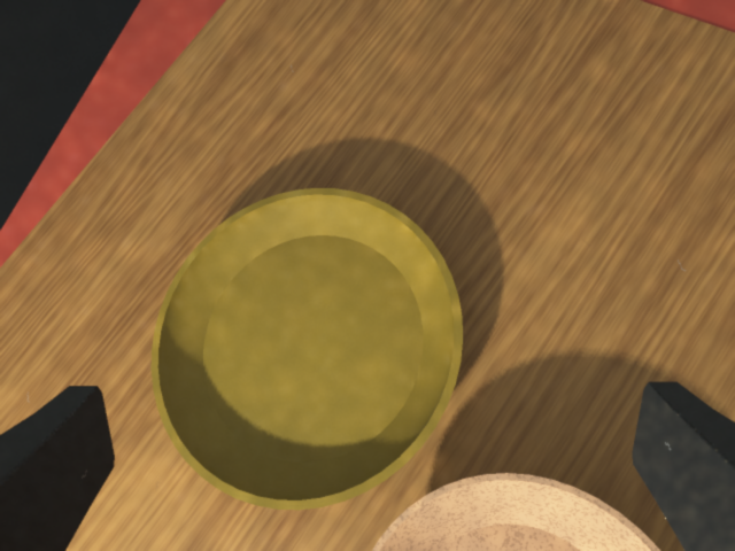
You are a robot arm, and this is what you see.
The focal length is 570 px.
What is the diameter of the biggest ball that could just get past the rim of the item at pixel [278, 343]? 5.0 in
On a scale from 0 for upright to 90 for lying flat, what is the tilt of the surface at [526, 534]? 90 degrees
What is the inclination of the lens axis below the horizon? 67 degrees
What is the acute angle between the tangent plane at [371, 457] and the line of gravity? 53 degrees
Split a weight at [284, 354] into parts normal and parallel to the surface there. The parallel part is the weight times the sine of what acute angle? 0 degrees
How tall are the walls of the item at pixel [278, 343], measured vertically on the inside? 0.5 in
